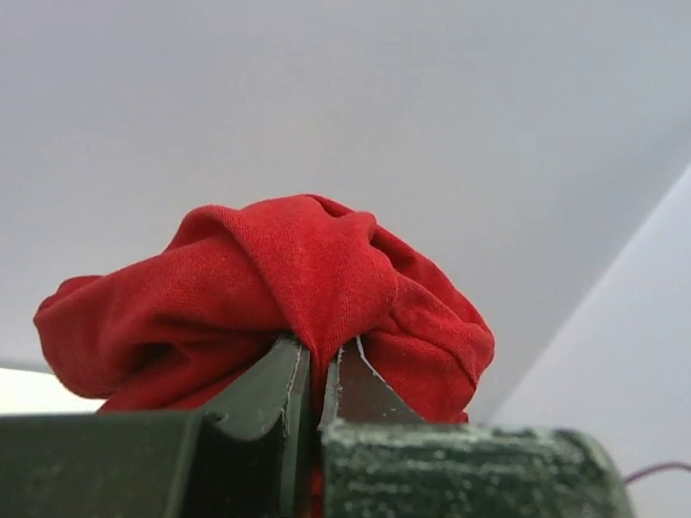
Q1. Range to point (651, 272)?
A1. 93.1 cm

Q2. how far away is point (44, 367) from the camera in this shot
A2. 78.4 cm

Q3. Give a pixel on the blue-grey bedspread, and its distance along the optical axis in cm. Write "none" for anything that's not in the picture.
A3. none

